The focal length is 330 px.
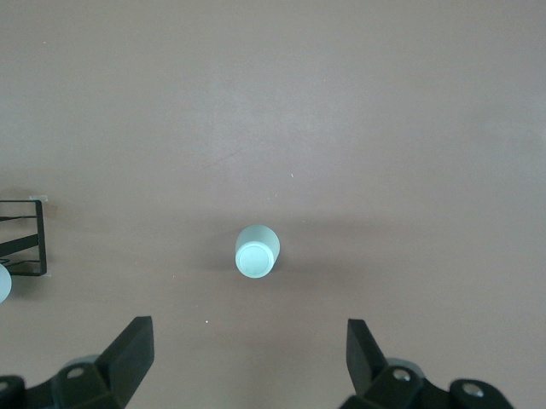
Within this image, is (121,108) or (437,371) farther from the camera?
(437,371)

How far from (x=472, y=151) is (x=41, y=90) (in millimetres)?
717

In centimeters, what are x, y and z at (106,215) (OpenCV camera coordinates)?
(-29.0, 1.6, 56.3)

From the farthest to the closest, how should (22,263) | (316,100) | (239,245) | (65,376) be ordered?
1. (22,263)
2. (316,100)
3. (239,245)
4. (65,376)

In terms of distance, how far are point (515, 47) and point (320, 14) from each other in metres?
0.316

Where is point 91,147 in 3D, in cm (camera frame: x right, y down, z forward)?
(-30.7, -9.7, 54.8)

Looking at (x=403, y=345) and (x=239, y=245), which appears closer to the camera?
(x=239, y=245)

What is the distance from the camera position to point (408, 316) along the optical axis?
583 mm

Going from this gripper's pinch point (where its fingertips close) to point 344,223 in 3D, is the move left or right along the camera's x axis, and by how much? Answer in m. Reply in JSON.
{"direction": "right", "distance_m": 0.128}

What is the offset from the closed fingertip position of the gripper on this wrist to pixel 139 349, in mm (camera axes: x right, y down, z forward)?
(-45, 0, -28)

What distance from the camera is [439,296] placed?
22.73 inches

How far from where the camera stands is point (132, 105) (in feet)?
1.765

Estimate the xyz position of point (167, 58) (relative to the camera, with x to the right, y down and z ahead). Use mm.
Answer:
(-173, -237, 527)

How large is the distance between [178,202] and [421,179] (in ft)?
1.347

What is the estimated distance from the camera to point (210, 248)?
56.9cm

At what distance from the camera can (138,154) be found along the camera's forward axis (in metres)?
0.549

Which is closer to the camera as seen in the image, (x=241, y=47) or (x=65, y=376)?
(x=65, y=376)

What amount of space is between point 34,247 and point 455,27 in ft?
2.591

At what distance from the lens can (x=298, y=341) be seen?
0.592m

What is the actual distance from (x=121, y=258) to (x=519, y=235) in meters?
0.690

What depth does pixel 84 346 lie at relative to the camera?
0.596m

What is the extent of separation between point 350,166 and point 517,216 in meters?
0.300

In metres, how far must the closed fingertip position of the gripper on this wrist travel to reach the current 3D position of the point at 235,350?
0.480

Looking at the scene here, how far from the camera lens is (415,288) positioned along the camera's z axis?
0.576m

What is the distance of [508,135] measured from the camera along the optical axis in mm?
539

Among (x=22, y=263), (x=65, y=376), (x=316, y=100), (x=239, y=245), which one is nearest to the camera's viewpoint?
(x=65, y=376)

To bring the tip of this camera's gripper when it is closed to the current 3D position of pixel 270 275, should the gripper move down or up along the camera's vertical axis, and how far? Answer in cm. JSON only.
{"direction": "down", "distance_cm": 6.2}
